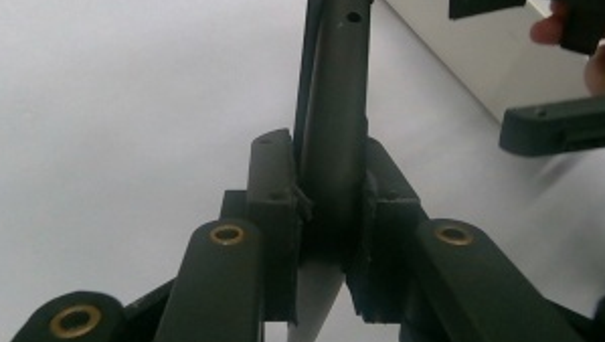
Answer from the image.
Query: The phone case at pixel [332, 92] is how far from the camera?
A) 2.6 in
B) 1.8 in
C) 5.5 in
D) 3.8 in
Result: D
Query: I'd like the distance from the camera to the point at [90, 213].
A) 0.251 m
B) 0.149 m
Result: A
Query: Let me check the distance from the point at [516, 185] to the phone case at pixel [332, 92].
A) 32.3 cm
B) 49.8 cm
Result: A
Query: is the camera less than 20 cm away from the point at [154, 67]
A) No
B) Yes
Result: A
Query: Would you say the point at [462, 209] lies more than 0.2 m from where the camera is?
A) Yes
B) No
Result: A
